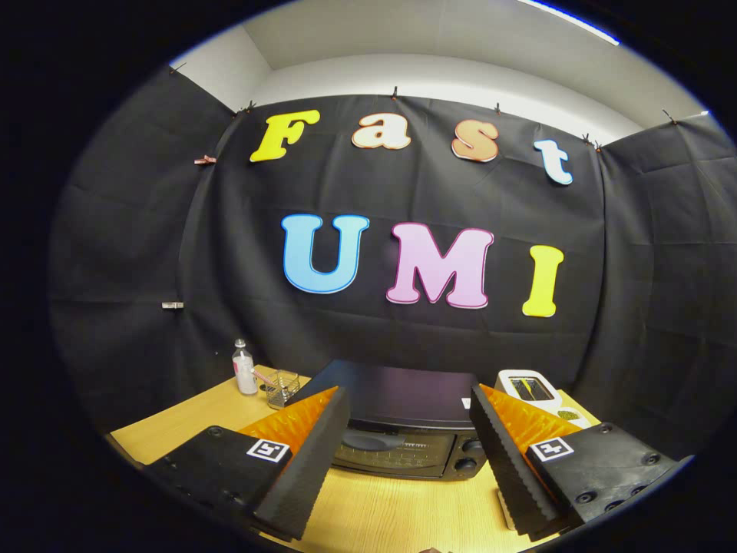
| the surface at (325, 250) camera range | 0.907 meters |
| Distance (the surface at (269, 289), the surface at (563, 175)) | 1.355 meters |
| distance the surface at (412, 334) to the surface at (454, 412) | 0.526 meters |
| sensor-to-surface at (412, 334) distance | 0.852 meters |
| estimated depth of the surface at (596, 399) | 0.656 meters |
| the surface at (461, 202) or the surface at (454, 412) in front | the surface at (454, 412) |
| the surface at (325, 250) distance from the surface at (461, 202) | 0.531 meters |
| depth to the surface at (563, 175) | 0.778 meters |
